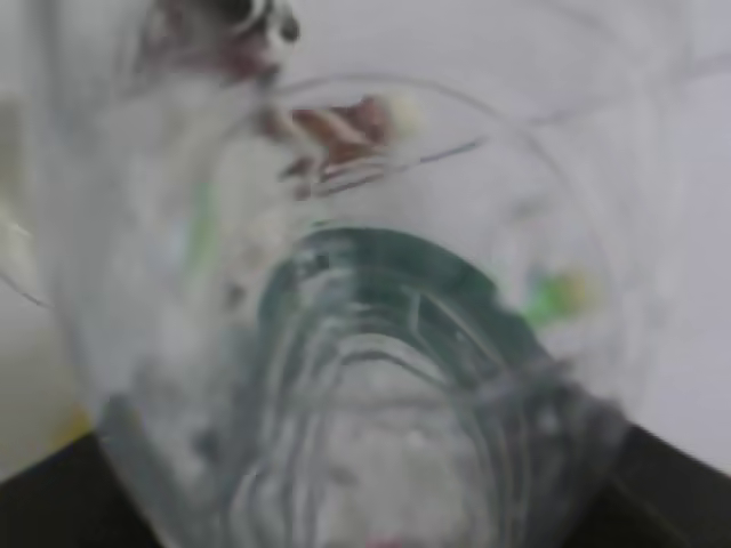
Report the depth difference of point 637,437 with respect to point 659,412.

-25.1 cm.

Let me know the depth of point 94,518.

6.0 cm.

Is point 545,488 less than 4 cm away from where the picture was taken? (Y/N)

N.

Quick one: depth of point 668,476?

6.8 cm.

